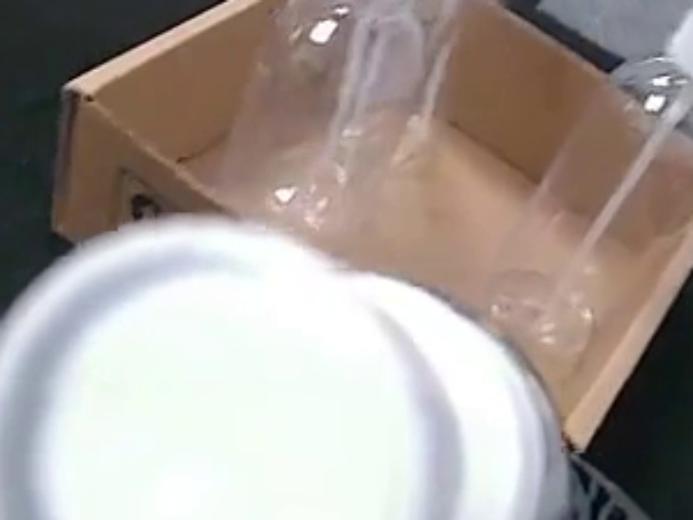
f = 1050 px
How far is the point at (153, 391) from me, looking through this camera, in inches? Around 2.6 in
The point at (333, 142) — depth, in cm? Around 25.5 cm
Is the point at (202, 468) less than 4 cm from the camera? No
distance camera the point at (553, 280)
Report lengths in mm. Around 321 mm
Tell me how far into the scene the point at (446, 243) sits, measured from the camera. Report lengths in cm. Around 33.8 cm
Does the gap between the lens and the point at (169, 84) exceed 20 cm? Yes
